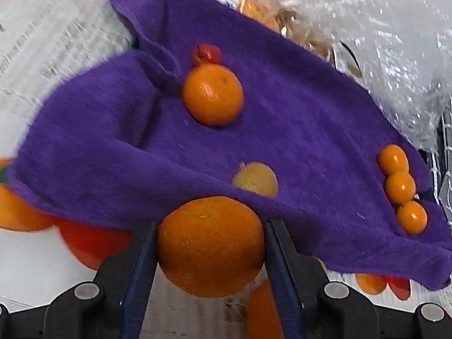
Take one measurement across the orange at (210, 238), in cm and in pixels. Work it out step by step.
Physical size ≈ 3.6 cm
Edges: (210, 197), (210, 297)
Apparent size = 297 - 197 = 100 px
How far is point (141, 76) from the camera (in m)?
0.174
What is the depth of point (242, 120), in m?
0.247
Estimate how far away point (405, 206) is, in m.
0.271
